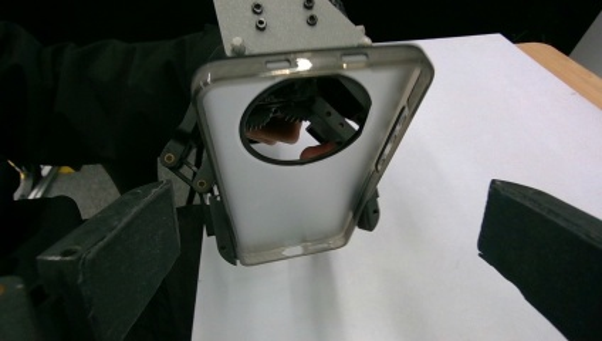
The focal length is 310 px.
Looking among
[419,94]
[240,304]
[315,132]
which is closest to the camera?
[419,94]

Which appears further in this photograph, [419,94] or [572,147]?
[572,147]

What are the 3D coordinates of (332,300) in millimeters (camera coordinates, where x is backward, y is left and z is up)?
(-244, -26, -103)

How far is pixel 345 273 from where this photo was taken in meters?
0.260

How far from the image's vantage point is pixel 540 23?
1.281 m

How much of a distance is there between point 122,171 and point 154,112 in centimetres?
23.4

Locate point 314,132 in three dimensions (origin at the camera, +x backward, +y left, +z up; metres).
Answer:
(-0.192, -0.009, 0.023)

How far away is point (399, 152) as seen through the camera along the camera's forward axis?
1.177ft

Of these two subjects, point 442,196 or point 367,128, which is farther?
point 442,196

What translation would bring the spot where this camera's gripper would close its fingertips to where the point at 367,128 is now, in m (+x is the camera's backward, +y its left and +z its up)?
(-0.015, -0.019, 0.024)

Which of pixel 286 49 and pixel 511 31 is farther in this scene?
pixel 511 31

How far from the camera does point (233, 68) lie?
0.094 meters

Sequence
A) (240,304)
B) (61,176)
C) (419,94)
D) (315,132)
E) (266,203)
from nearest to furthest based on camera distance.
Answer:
(419,94)
(266,203)
(315,132)
(240,304)
(61,176)

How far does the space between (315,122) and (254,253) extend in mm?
89

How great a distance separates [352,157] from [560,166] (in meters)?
0.323

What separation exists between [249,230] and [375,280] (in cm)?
13.6

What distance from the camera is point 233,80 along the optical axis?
0.095m

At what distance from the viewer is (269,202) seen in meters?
0.156

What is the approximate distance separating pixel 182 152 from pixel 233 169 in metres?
0.054

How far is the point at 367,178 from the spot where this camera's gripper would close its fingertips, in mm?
54

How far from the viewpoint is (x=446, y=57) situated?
51.0cm

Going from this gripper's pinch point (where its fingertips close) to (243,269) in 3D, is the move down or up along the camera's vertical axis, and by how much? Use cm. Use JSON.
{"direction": "down", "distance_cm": 7.9}

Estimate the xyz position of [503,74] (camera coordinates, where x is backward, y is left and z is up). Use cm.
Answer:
(-47.0, -31.2, 14.7)

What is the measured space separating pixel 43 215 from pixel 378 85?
0.353 meters

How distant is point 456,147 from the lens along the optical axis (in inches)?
14.26

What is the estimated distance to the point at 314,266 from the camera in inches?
10.42

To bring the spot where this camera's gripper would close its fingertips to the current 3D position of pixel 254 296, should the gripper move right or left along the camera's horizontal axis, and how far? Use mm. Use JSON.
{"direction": "left", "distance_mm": 46}
